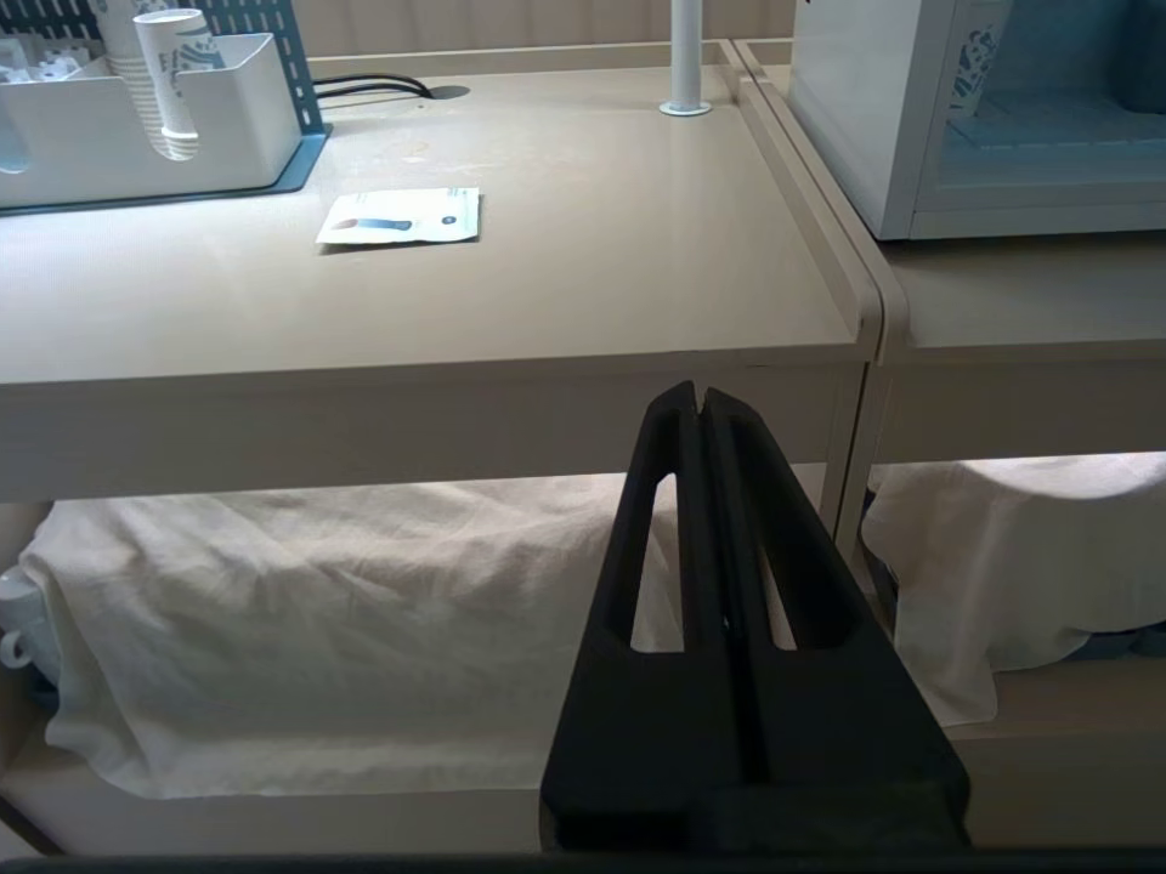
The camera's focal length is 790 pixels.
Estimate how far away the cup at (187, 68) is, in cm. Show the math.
Physical size ≈ 5.7 cm
Edges: (153, 78), (222, 59)
Apparent size = √((222 − 153)² + (78 − 59)²) = 72 px
Depth = focal length × physical size / apparent size = 790 × 5.7 / 72 = 62.5 cm
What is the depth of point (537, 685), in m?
0.811
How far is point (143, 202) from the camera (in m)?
0.703
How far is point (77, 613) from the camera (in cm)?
78.7
